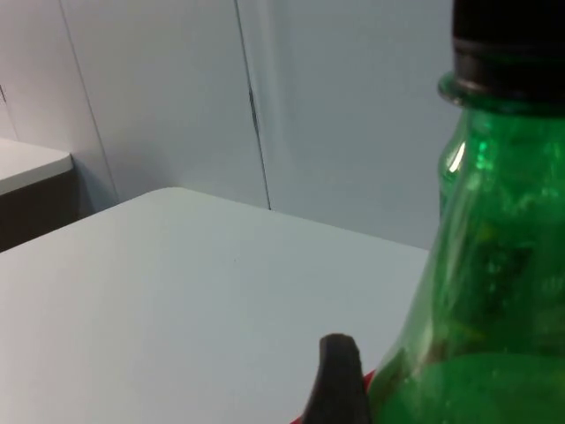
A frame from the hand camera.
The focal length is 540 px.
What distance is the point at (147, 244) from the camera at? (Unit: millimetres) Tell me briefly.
About 603 mm from the camera.
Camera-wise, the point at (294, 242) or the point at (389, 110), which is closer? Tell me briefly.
The point at (389, 110) is in front.
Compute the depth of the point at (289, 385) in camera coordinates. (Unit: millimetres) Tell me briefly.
It's about 355 mm away.
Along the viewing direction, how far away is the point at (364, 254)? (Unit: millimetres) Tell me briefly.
I'd estimate 503 mm.
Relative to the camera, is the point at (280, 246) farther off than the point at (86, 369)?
Yep.
